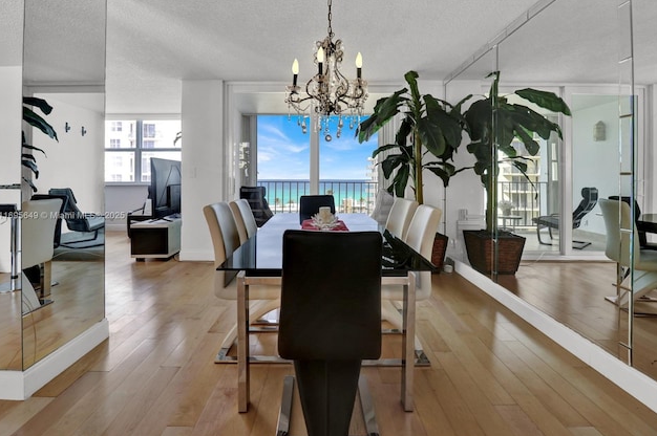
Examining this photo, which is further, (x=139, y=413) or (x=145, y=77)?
(x=145, y=77)

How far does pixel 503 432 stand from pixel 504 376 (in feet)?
1.82

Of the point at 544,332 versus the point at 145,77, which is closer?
the point at 544,332

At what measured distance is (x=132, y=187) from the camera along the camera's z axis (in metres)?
8.33

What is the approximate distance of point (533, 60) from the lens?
3.08 meters

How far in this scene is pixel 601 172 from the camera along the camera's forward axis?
7.54ft

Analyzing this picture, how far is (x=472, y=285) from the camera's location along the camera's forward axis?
4.23 meters

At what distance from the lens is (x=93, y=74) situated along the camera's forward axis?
8.13 feet

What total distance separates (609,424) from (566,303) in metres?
1.05

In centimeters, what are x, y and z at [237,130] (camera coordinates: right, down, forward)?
(-136, -131, 597)

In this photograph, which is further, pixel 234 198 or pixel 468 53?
pixel 234 198

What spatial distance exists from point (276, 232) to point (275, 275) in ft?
3.96

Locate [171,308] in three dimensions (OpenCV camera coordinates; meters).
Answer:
(-1.31, 0.76, 3.35)

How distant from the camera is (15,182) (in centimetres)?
200

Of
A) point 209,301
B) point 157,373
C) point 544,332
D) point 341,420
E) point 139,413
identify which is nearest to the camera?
point 341,420

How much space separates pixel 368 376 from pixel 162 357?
122cm

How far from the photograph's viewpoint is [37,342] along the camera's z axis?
6.58 feet

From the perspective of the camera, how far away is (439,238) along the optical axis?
15.4ft

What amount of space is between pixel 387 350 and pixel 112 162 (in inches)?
312

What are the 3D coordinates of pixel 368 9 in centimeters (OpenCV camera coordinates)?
(33, -172, 330)

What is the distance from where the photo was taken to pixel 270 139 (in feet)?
22.4

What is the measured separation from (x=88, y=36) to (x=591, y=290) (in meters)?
3.41

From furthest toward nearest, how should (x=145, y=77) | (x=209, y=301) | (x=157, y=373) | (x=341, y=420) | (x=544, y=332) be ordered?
(x=145, y=77)
(x=209, y=301)
(x=544, y=332)
(x=157, y=373)
(x=341, y=420)
